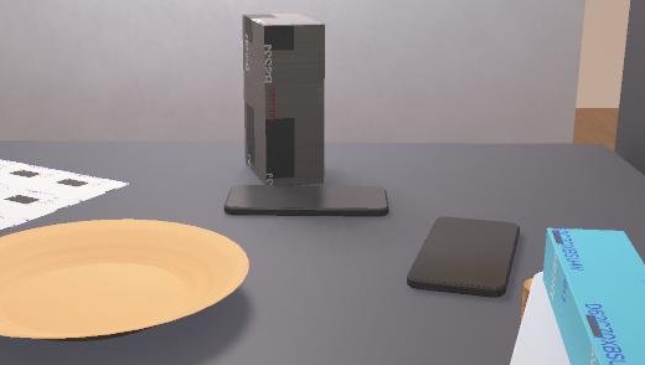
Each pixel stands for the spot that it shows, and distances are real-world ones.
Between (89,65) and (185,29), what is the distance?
144 millimetres

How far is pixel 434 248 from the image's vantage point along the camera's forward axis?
0.75 meters

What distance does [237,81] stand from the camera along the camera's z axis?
129.1 centimetres

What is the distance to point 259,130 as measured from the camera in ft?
3.13

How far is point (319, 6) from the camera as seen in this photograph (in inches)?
49.69

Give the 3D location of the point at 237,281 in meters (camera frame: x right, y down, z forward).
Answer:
(-0.061, 0.071, 0.645)

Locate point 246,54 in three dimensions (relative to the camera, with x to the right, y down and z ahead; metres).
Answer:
(-0.083, -0.140, 0.987)

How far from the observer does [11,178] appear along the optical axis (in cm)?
97.4

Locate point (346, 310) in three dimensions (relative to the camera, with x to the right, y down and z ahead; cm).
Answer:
(1.8, 9.4, 65.3)

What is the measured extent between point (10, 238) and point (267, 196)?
0.25m

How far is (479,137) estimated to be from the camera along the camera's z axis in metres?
1.32

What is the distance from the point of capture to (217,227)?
0.83 metres

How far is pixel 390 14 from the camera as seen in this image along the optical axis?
1.27 meters

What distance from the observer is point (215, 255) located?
28.05 inches
